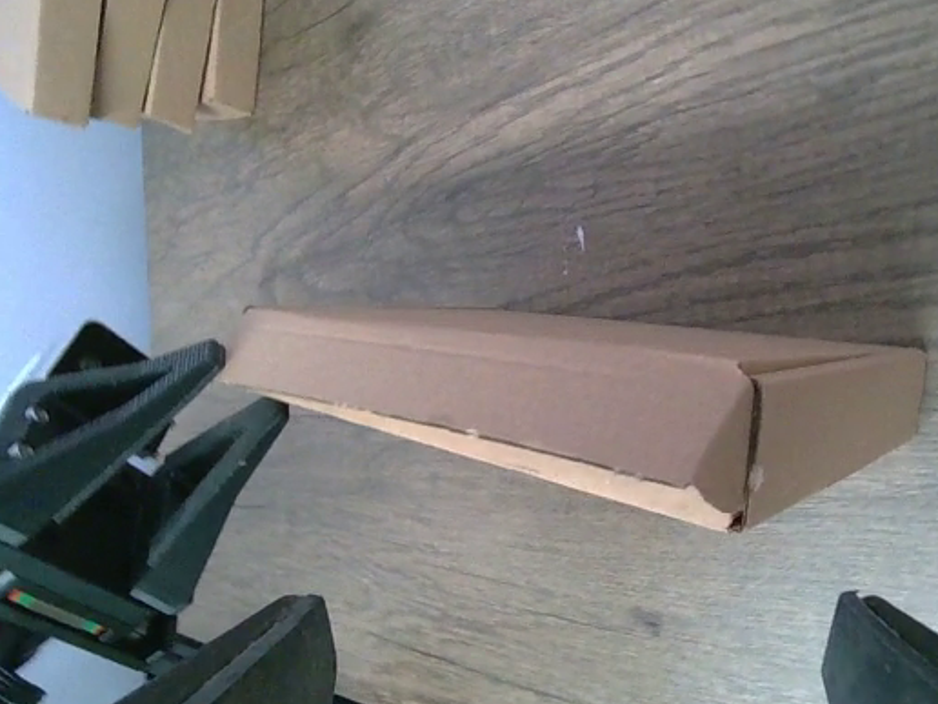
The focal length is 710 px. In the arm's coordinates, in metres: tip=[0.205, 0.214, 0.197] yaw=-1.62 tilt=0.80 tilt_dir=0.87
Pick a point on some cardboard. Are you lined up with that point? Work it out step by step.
Cardboard: at (711, 428)
Going straight down, the gripper lands at: (930, 489)
Gap right in the image ≈ -0.001 m
Gap up in the image ≈ 0.026 m
Image right, in the arm's axes = (cos(yaw), sin(yaw)) = (cos(-1.62), sin(-1.62)) = (-0.049, -0.999)
Image up, in the arm's axes = (-sin(yaw), cos(yaw)) = (0.999, -0.049)
Move = gap right · image right + gap up · image up = -0.001 · (-0.049, -0.999) + 0.026 · (0.999, -0.049) = (0.026, 0.000) m
Goal = tip + move = (0.205, 0.214) + (0.026, 0.000) = (0.231, 0.214) m
Distance to move = √(0.026² + 0.000²) = 0.026 m
Lined up (within 0.02 m)? 0.026 ≥ 0.02, so no
